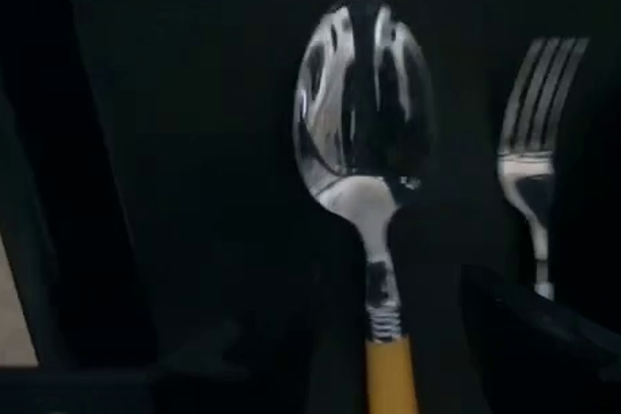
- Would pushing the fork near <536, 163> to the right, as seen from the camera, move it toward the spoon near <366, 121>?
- no
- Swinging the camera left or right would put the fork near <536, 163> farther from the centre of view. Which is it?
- left
